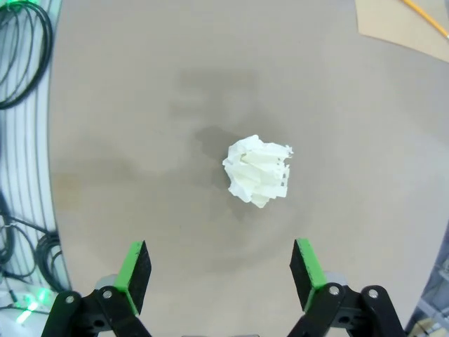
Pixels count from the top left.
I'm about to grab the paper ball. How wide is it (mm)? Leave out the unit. 66
